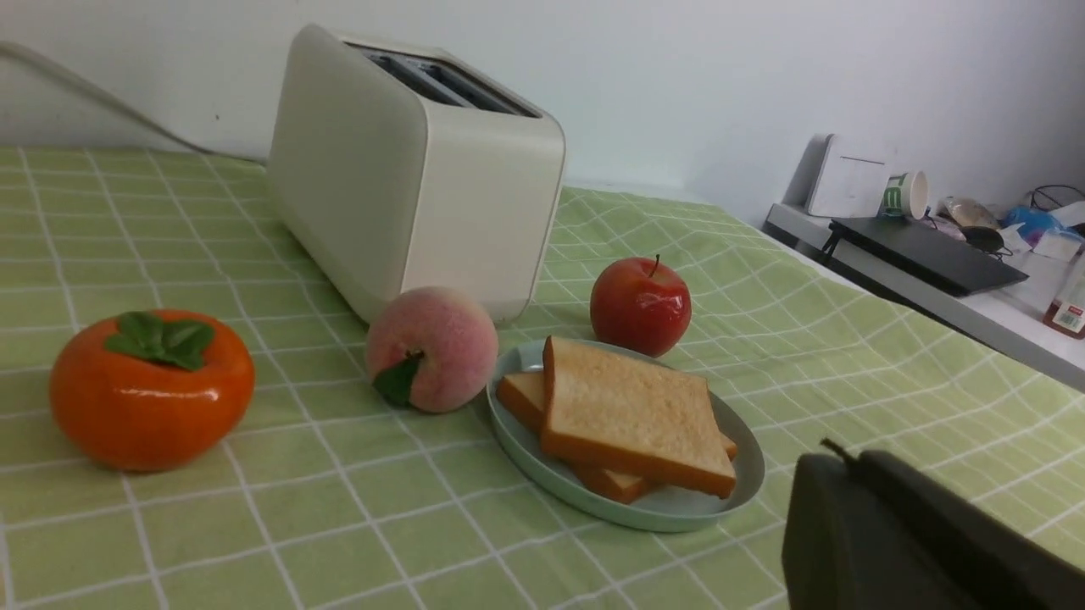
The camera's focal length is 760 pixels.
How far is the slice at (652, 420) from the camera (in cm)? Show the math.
Real span ≈ 11.0 cm
Edges: (545, 395), (719, 436)
Span in the image = √((719 - 545)² + (436 - 395)²) = 179 px
Depth = focal length × real span / span in the image = 760 × 11.0 / 179 = 46.7 cm
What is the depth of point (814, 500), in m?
0.104
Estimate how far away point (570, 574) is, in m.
0.368
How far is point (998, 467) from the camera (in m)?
0.621
